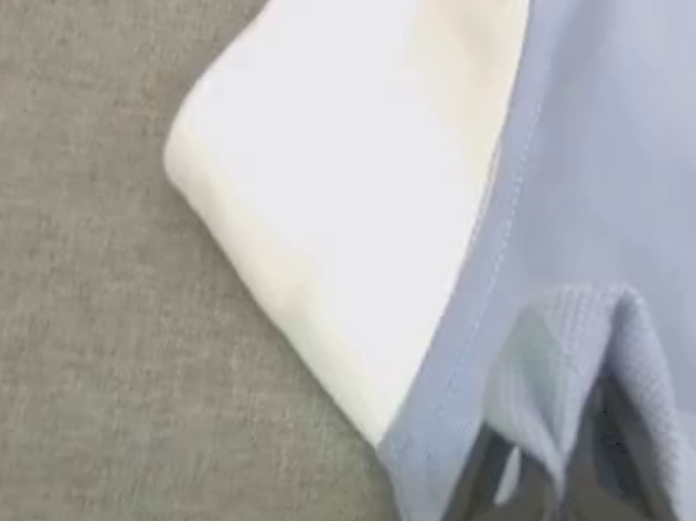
How far does the camera sit from the spot at pixel <499, 145>?
229 mm

For this image, determine the depth of the spot at pixel <309, 351>.
200 mm

I want to know how far the spot at pixel <517, 94> is from the camera.
235 mm

Depth estimate for the spot at pixel <344, 380>, please.
198 mm

So is the spot at pixel <365, 499> further from the camera than 82 mm, would you say? Reply YES or NO.
YES

